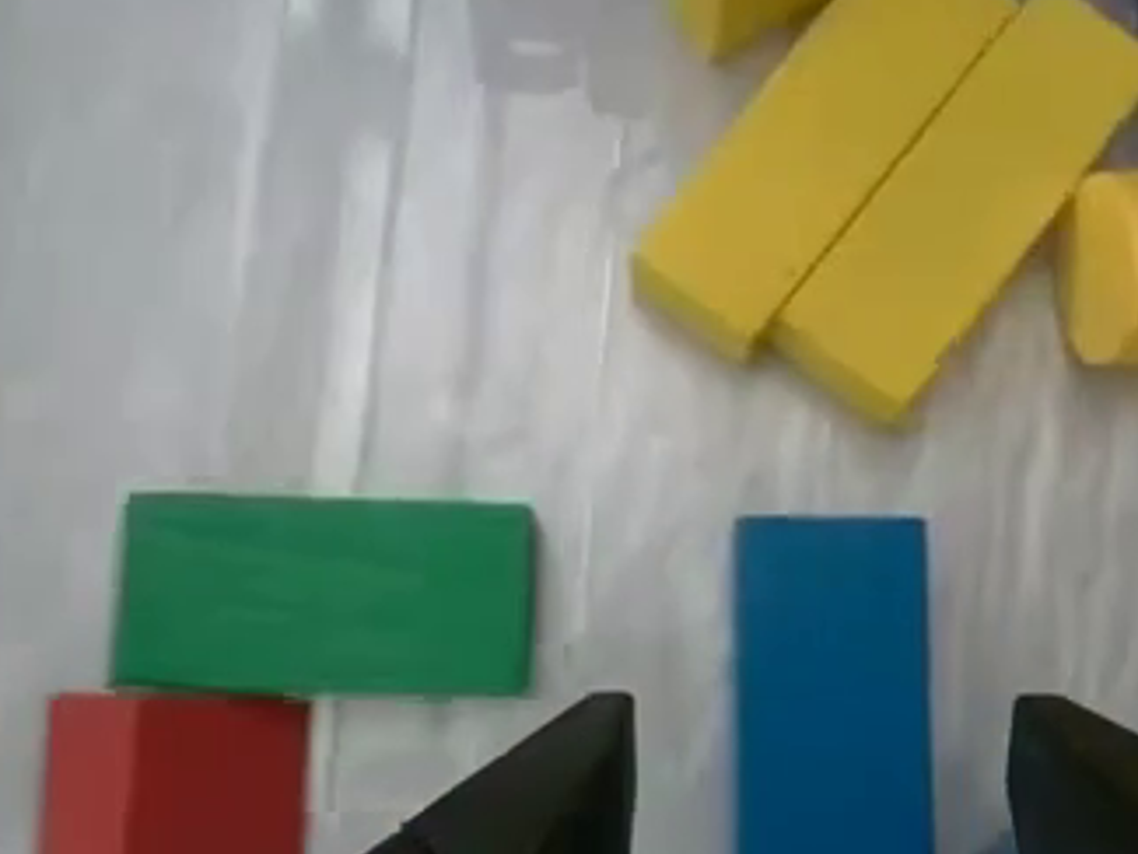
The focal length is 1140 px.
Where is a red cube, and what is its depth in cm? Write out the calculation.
Location: (176, 803)
Endpoints: (41, 798), (307, 808)
Size in the image = √((307 − 41)² + (808 − 798)²) = 266 px
True size ≈ 3.8 cm
Distance = focal length × true size ÷ size in the image = 1140 × 3.8 ÷ 266 = 16.3 cm
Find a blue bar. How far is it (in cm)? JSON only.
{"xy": [831, 719], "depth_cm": 16.9}
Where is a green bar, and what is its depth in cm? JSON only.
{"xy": [330, 600], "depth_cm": 16.7}
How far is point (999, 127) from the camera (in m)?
0.181
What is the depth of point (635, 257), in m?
0.177
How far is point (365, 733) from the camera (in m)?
0.179
